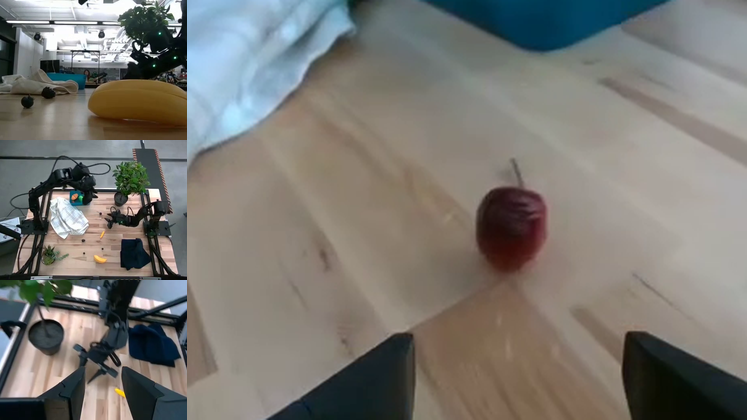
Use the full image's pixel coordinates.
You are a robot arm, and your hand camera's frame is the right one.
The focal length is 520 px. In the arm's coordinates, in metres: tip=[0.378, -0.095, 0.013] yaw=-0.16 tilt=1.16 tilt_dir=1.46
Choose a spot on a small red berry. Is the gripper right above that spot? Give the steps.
Small red berry: pixel (511, 228)
Where the gripper would land: (530, 411)
Offset right in the picture ≈ -0.001 m
Offset up in the picture ≈ 0.046 m
Picture right, in the arm's axes = (cos(yaw), sin(yaw)) = (cos(-0.16), sin(-0.16)) = (0.987, -0.159)
Picture up, in the arm's axes = (-sin(yaw), cos(yaw)) = (0.159, 0.987)
Move = offset right × picture right + offset up × picture up = -0.001 × (0.987, -0.159) + 0.046 × (0.159, 0.987) = (0.006, 0.046) m
New position = tip + move = (0.378, -0.095) + (0.006, 0.046) = (0.384, -0.049) m
Distance to move = √(0.006² + 0.046²) = 0.046 m
Lined up (within 0.02 m)? 0.046 ≥ 0.02, so no
